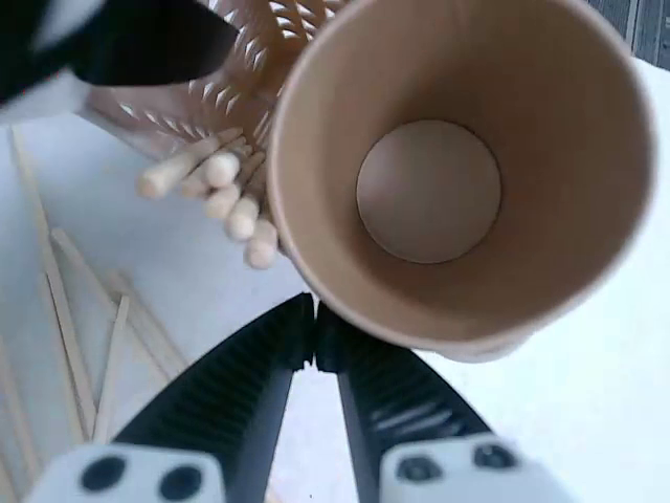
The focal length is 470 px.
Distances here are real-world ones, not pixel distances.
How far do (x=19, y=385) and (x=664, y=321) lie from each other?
14.78 inches

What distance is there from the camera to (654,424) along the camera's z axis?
28.1 centimetres

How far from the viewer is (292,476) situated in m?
0.245

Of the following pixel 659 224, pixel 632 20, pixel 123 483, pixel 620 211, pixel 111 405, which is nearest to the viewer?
pixel 123 483

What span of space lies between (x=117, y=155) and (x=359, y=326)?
0.783 feet

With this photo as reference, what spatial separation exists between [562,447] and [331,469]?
0.433ft

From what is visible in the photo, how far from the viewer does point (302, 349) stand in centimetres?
12.3

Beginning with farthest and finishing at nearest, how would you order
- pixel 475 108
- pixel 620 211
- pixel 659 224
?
1. pixel 659 224
2. pixel 475 108
3. pixel 620 211

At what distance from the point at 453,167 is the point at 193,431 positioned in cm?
11.7

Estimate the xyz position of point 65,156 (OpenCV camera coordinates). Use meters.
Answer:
(-0.157, -0.052, 0.284)

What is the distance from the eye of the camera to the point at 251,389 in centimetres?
9.7

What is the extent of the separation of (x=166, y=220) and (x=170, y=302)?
49 mm

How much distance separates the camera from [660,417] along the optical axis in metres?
0.283

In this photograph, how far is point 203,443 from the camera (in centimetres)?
8.2

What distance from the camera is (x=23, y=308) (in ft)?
0.826

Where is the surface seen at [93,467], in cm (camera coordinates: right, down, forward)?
(-3.6, 3.4, 7.2)

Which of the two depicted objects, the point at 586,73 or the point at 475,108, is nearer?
the point at 586,73

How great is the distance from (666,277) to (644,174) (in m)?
0.271

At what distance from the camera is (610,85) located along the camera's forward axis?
0.099 meters

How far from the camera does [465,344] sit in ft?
0.329

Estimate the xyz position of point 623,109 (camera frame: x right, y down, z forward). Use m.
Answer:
(0.061, -0.028, 0.099)

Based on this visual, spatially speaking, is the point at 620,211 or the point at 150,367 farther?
the point at 150,367

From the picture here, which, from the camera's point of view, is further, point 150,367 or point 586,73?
point 150,367
